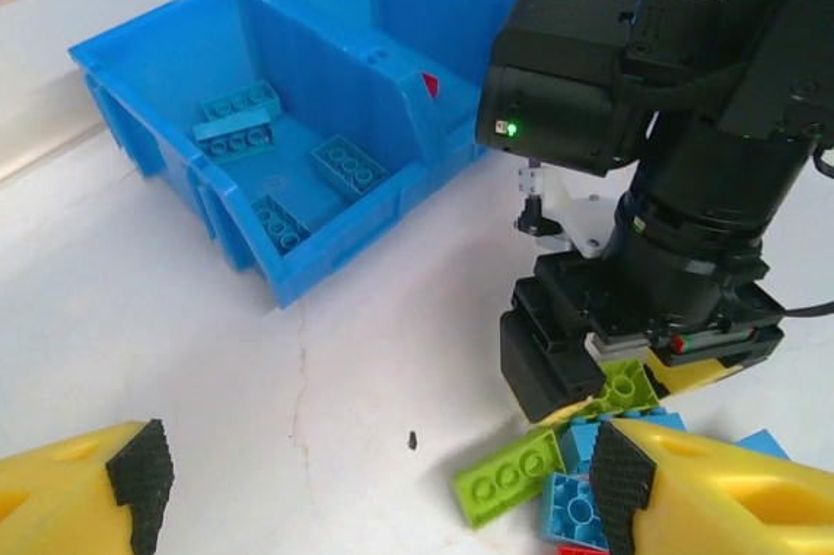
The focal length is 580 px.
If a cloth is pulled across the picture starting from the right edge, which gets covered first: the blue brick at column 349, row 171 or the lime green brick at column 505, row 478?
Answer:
the lime green brick
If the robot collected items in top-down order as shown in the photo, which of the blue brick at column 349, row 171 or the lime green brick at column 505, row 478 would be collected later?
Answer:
the lime green brick
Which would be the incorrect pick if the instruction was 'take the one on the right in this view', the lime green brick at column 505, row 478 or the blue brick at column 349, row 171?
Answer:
the blue brick
